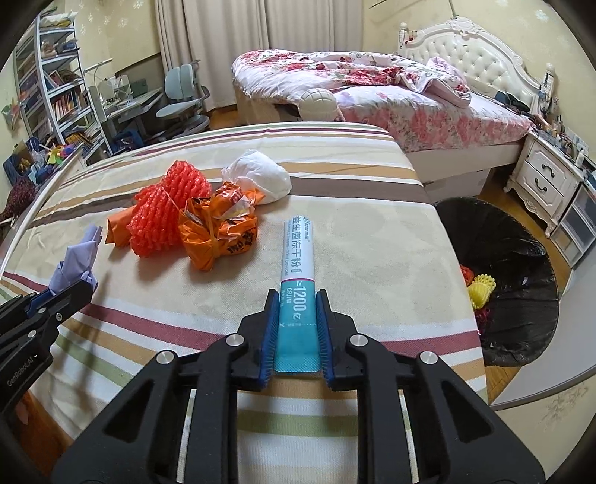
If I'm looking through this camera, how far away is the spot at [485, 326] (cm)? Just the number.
24.8
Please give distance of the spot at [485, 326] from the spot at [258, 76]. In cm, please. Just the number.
114.1
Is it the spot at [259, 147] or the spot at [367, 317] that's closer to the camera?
spot at [367, 317]
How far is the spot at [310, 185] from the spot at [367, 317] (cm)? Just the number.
13.1
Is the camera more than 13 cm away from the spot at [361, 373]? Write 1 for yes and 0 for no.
0
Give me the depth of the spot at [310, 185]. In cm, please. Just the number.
20.9
